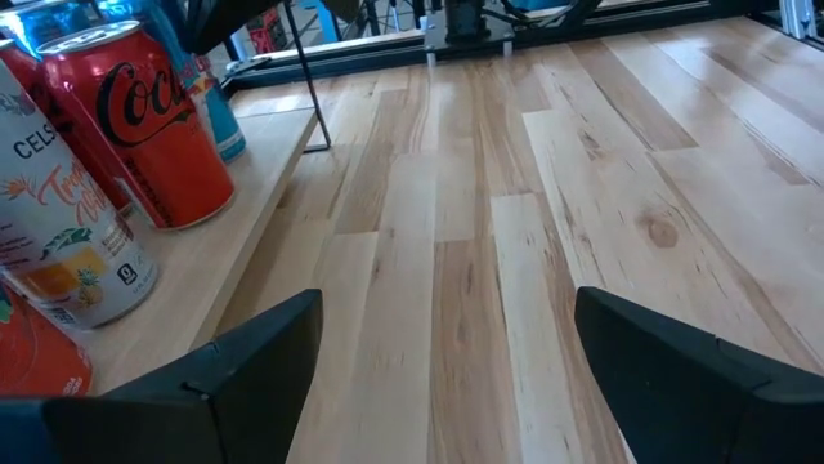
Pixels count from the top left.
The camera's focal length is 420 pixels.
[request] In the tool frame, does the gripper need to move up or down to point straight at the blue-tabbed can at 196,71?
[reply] up
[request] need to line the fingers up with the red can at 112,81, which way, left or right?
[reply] left
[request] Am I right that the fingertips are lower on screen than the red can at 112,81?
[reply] yes
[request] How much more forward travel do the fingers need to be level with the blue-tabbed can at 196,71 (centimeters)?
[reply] 25.0 centimeters
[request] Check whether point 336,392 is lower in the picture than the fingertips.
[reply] yes
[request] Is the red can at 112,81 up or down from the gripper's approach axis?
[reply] up
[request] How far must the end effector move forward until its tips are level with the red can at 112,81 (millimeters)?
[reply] 142 millimeters
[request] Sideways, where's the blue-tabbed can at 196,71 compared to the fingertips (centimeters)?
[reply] left by 18.1 centimeters
